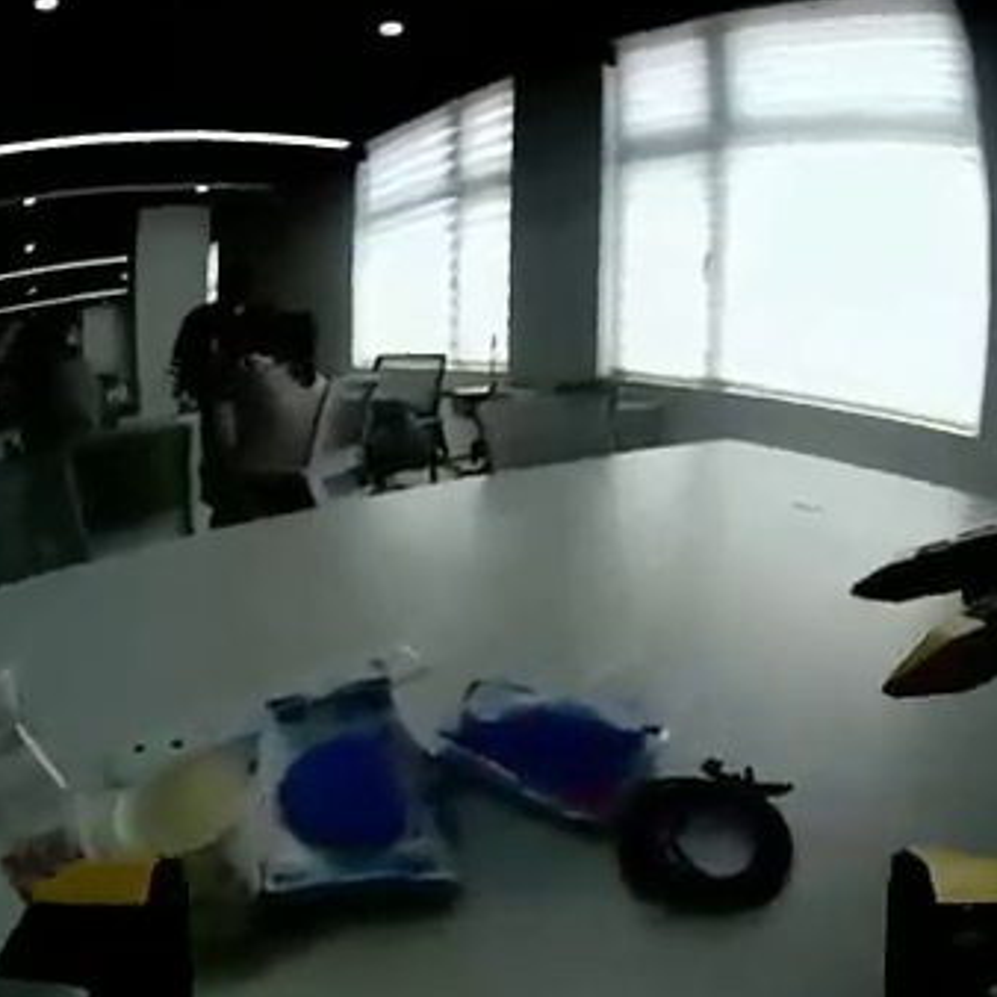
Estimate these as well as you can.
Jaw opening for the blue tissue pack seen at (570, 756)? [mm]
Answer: 77 mm.
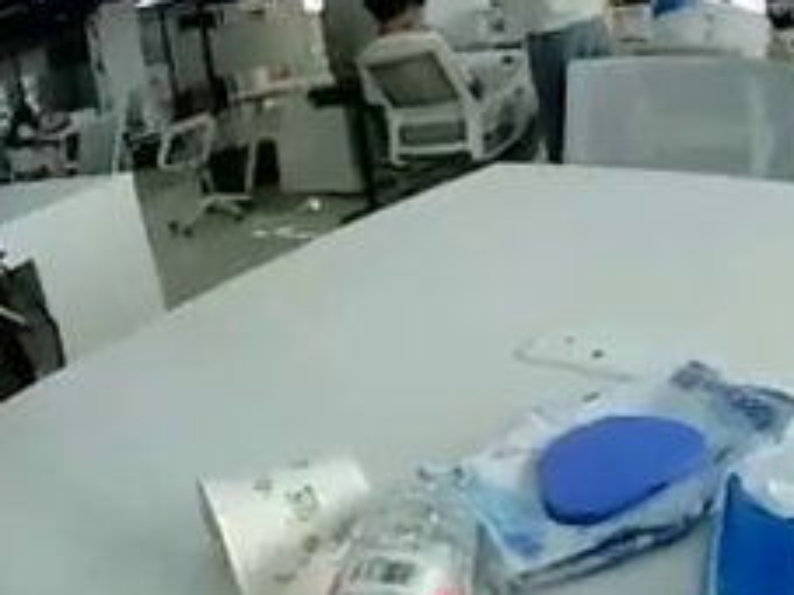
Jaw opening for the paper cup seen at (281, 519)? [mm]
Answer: 58 mm.
